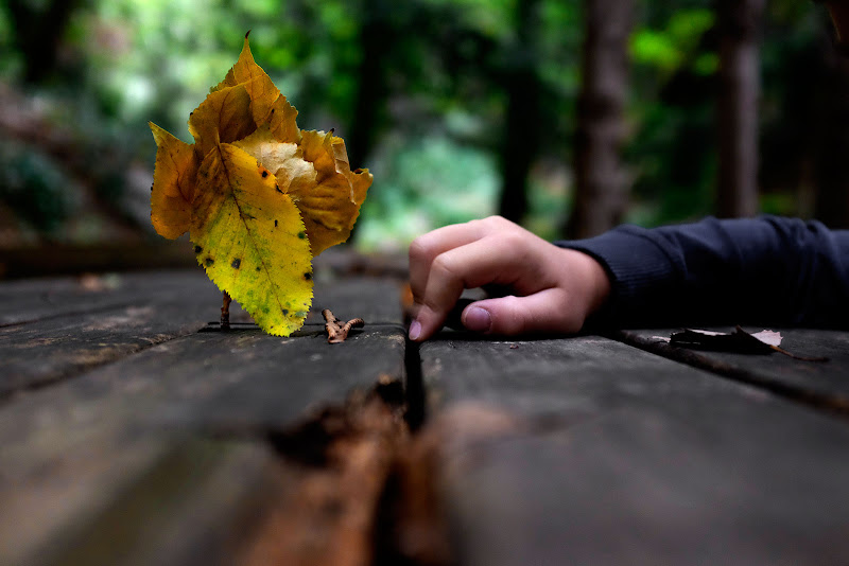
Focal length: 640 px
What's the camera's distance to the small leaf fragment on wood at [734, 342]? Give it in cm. 26.7 cm
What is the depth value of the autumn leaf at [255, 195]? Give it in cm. 26.8 cm
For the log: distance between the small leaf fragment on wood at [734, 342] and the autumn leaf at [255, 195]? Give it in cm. 21.0 cm
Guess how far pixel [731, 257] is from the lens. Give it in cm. 37.4 cm
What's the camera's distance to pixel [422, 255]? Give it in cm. 33.9 cm
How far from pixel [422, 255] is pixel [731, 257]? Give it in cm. 18.4 cm
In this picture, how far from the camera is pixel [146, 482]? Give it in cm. 15.5 cm
